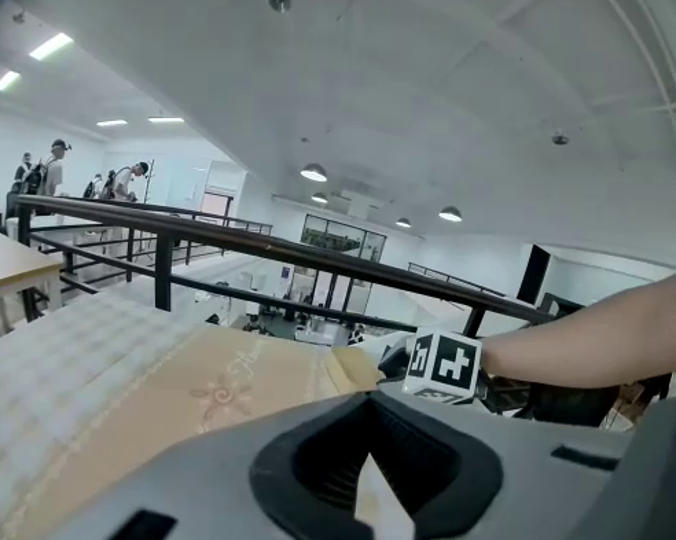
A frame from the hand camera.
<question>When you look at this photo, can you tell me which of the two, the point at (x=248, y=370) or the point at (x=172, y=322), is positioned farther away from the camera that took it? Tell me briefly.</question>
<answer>That would be the point at (x=172, y=322).</answer>
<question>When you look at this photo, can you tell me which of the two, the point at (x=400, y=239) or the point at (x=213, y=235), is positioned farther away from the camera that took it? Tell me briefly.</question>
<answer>That would be the point at (x=400, y=239).</answer>
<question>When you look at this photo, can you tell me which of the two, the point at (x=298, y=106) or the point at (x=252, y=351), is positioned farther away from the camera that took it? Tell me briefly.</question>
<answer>That would be the point at (x=298, y=106).</answer>
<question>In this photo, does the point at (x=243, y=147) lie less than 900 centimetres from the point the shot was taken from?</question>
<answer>Yes.</answer>
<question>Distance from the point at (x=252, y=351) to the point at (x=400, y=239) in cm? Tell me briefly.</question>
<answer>Approximately 729.3 centimetres.</answer>
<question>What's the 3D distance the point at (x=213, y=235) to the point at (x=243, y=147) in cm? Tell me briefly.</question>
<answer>Just about 399.5 centimetres.</answer>
